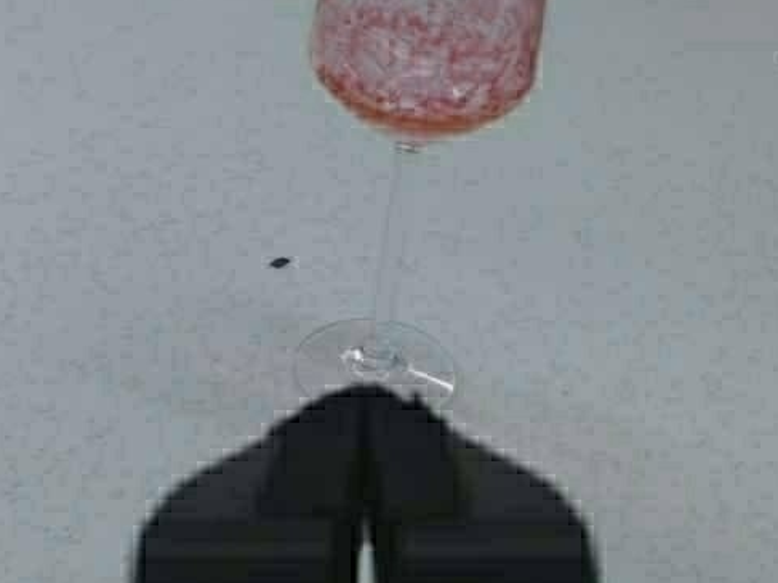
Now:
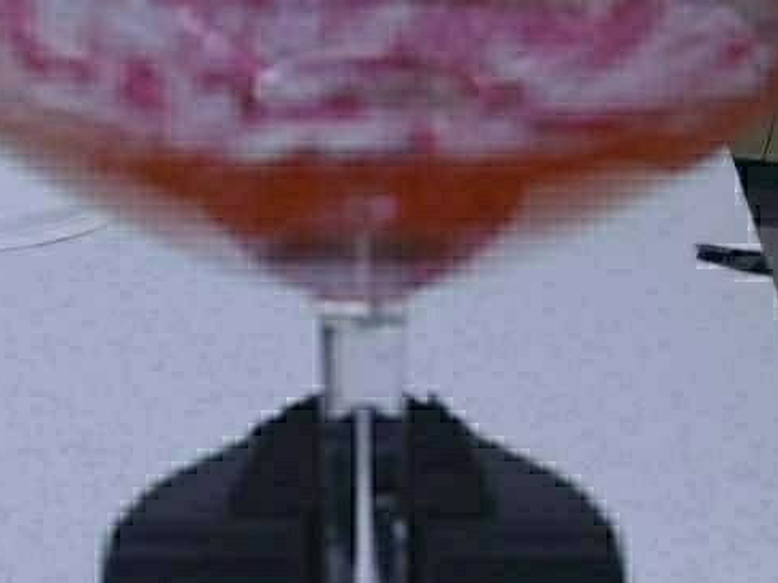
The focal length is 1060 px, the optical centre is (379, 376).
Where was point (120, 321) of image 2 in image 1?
hidden
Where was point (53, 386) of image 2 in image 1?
[281, 71]
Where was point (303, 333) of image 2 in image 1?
hidden
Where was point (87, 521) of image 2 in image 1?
[305, 138]
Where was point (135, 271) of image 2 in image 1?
hidden
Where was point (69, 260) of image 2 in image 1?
[289, 3]
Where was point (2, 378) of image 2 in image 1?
[246, 63]
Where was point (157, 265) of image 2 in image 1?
hidden
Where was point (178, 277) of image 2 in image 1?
hidden
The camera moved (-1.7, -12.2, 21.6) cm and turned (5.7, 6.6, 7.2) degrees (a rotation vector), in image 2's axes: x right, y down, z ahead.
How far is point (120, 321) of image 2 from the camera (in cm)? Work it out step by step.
In image 1: hidden, so can't triangulate
Depth by eye ≈ 54.3 cm
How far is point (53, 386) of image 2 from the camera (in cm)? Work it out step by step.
In image 1: (281, 71)
Lens distortion: small
Without the rotation = (281, 71) rotated by (-5.7, -6.6, -7.2) degrees = (129, 200)
Shift in y = 200 − 386 = -186 px
Pixels from centre = 200 − 376 = -176 px
Depth = (focal length × move down − pixels from centre × move ahead) / shift = (1060 × (-12.2) − (-176) × 21.6) / (-186) = (-12932 − (-3801.6)) / (-186) = -9130.4 / (-186) = 49.1 cm
